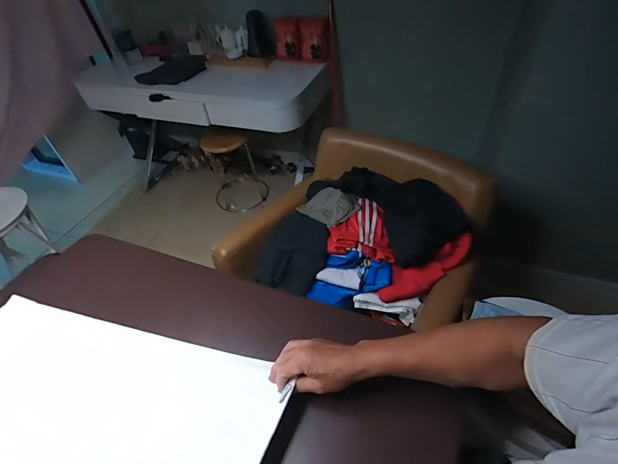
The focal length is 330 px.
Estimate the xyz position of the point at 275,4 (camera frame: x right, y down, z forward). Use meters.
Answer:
(-0.164, -1.099, 1.619)

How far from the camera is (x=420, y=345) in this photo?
1.536 ft

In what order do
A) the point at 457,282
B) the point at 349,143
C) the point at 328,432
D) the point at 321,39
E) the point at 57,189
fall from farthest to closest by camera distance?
1. the point at 57,189
2. the point at 321,39
3. the point at 349,143
4. the point at 457,282
5. the point at 328,432

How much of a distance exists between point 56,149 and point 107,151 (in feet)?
0.961

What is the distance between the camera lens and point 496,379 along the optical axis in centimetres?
43.3

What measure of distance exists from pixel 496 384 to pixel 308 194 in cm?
80.3

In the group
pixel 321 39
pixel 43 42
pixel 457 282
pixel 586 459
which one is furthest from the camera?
pixel 43 42

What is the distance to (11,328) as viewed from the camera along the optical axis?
695mm

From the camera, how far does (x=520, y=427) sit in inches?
27.90

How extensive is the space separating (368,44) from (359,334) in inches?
50.41

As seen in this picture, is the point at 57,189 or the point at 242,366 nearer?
the point at 242,366

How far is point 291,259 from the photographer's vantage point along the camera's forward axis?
92.2cm

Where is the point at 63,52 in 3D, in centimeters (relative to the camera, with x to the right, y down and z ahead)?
(-143.2, -104.6, 195.1)

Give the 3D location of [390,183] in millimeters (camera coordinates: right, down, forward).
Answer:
(250, -147, 1025)

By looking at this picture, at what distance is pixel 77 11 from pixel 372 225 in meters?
2.213

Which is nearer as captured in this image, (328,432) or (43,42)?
(328,432)

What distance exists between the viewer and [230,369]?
595 millimetres

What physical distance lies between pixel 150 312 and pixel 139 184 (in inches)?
73.32

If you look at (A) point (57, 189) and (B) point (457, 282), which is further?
(A) point (57, 189)

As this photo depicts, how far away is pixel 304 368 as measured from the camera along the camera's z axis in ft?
1.648

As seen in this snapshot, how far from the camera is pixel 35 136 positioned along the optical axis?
217.0cm

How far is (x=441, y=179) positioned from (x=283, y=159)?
1.439 m

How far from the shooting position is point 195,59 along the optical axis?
1838 millimetres
